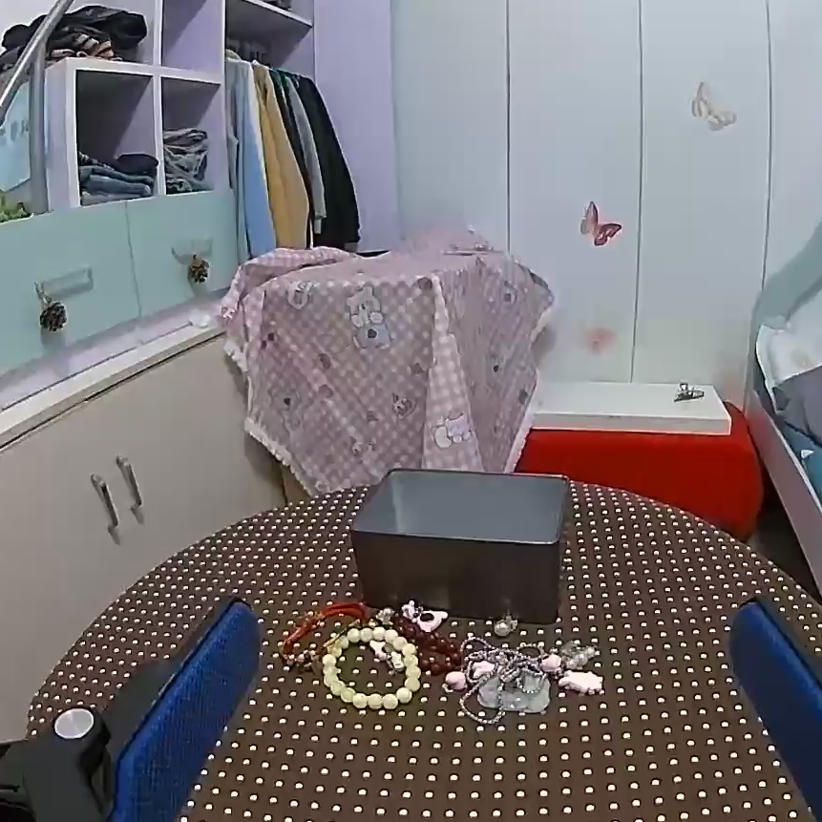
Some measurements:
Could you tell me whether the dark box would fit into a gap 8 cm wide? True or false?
False.
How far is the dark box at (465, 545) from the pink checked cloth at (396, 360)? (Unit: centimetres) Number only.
82.2
